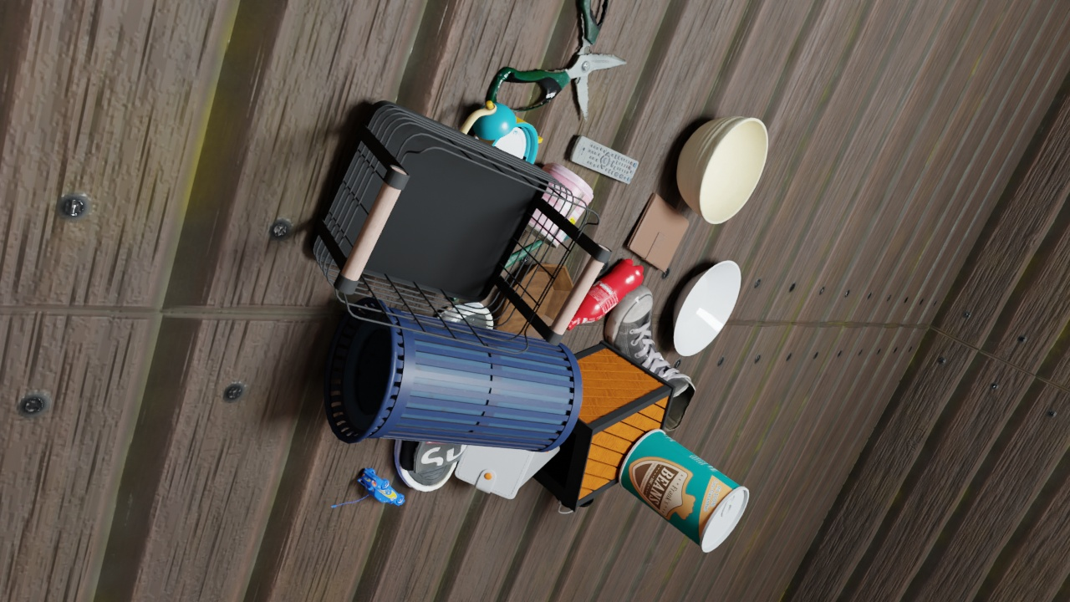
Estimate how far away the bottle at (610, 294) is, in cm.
105.5
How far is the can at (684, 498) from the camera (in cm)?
104.6
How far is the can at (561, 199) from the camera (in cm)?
87.3
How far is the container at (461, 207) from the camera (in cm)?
70.6
